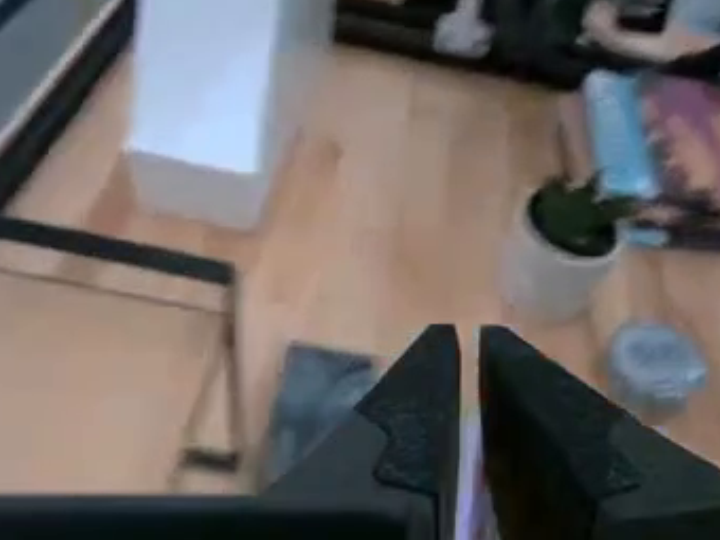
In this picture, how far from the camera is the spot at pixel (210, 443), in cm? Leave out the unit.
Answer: 41.2
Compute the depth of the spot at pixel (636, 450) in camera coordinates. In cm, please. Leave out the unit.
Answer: 6.5
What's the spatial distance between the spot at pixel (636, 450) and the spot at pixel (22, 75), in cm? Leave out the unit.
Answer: 202.6
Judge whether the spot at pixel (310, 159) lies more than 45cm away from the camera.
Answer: yes
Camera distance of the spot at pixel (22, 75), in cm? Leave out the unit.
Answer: 180.6
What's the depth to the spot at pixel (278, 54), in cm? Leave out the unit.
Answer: 46.1
